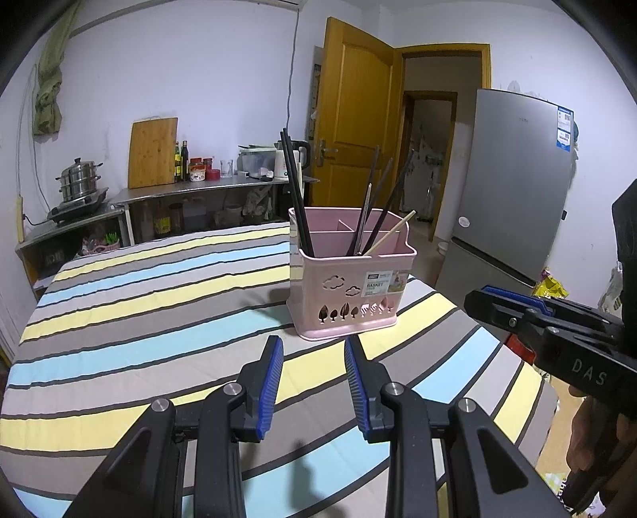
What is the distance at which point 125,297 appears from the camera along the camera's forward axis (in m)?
0.317

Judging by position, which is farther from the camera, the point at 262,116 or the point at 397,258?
the point at 262,116

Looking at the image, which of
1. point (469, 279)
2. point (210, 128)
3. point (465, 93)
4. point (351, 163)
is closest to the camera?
point (469, 279)

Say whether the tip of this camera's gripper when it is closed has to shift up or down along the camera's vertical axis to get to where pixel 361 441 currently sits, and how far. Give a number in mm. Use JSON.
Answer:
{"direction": "down", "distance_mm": 112}

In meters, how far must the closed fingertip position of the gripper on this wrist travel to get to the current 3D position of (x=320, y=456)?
0.123

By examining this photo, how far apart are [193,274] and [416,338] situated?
0.380 m

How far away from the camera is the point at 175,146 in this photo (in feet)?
3.823

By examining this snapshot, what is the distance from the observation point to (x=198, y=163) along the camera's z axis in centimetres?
131.4

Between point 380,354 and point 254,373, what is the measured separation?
22.6 centimetres

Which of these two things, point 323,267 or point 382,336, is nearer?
point 323,267

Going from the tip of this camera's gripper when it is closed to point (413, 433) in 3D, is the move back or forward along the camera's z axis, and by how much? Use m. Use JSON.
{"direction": "back", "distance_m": 0.075}

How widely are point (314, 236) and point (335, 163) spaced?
146.4 cm

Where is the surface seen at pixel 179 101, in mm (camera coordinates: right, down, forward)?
(-863, -1127, 1070)

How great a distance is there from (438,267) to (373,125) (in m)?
1.503

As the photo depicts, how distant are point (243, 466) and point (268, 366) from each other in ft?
0.460

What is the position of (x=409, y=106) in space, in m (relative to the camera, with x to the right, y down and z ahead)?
(1.313, -2.402, 2.613)

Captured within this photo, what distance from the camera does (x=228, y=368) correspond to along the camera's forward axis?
0.797ft

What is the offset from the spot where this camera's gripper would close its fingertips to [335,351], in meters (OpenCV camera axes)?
(0.024, 0.053, 0.152)

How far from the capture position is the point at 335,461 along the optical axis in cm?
16.5

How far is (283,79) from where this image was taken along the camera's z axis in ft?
4.396

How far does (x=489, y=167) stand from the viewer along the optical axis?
30.86 inches

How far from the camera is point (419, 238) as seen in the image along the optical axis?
298.8 cm

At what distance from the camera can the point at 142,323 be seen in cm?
27.8

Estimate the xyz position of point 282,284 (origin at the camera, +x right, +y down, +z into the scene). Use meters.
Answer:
(-0.054, 0.010, 0.403)

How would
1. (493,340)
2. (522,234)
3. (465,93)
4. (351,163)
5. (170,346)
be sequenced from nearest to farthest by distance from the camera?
(170,346) → (493,340) → (522,234) → (351,163) → (465,93)

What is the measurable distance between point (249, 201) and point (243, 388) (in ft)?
5.246
